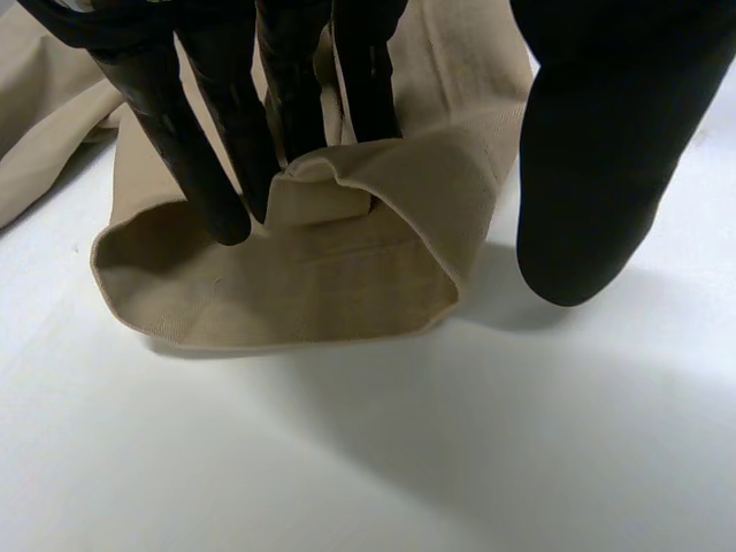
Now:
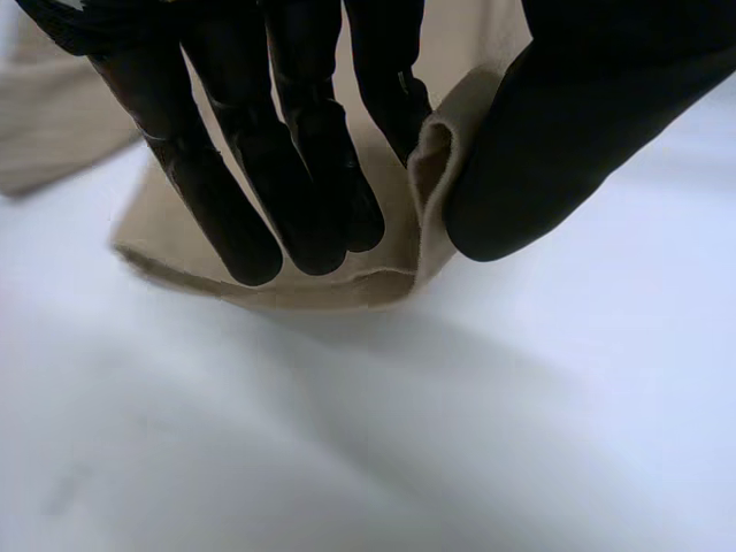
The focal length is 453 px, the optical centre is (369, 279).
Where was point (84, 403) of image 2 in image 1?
out of view
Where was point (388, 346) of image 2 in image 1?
[284, 411]
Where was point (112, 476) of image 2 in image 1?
out of view
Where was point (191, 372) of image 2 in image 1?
[40, 444]
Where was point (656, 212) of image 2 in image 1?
[698, 193]
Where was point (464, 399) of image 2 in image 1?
[384, 502]
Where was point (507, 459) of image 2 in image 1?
out of view
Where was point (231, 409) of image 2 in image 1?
[70, 503]
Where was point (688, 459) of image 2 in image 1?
out of view
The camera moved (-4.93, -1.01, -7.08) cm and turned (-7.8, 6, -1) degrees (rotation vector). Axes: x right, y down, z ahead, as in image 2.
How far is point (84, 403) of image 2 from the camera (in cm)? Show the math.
Match in image 1: out of view, so can't triangulate
Depth by eye ≈ 24.0 cm
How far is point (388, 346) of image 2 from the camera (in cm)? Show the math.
Match in image 1: (284, 411)
Lens distortion: small
Without the rotation = (284, 411) rotated by (7.8, -6, 1) degrees = (235, 347)
Parallax in x = 235 - 388 = -153 px
Pixels from centre = 235 - 369 = -134 px
Depth = (focal length × move right - pixels from centre × move ahead) / parallax = (453 × (-4.93) - (-134) × (-7.08)) / (-153) = (-2233.29 - 948.72) / (-153) = -3182.01 / (-153) = 20.8 cm
